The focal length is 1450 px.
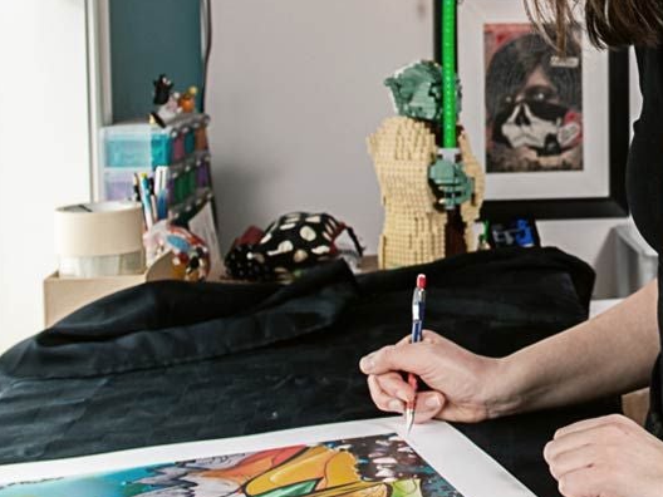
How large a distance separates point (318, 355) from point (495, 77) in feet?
4.41

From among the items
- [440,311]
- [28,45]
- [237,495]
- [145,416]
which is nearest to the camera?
[237,495]

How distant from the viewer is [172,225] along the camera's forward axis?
1.84 metres

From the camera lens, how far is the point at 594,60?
8.48 ft

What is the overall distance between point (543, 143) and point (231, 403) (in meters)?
1.51

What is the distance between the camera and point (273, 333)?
1388 mm

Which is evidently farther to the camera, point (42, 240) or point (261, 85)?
point (261, 85)

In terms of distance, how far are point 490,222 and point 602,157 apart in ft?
1.17

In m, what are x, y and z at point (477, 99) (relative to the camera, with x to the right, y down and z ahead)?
(0.26, -0.27, 2.59)

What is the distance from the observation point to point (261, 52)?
2619mm

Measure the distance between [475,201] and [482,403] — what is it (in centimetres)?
94

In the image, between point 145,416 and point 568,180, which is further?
point 568,180

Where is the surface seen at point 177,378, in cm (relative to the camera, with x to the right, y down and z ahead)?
(-13, 11, 129)

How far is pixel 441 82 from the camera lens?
200 cm

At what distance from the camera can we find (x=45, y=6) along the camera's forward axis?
1.85 metres

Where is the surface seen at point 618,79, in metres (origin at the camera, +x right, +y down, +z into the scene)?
(0.52, -0.30, 2.58)

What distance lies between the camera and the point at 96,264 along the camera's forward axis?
166 centimetres

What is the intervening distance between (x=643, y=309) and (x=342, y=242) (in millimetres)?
1255

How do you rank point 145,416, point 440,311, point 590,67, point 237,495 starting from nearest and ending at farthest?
1. point 237,495
2. point 145,416
3. point 440,311
4. point 590,67

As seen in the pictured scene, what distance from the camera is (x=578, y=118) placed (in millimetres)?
2599

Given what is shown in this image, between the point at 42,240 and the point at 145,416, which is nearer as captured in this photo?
the point at 145,416

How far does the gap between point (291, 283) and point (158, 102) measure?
1.78ft

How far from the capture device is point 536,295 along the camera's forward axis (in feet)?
5.00
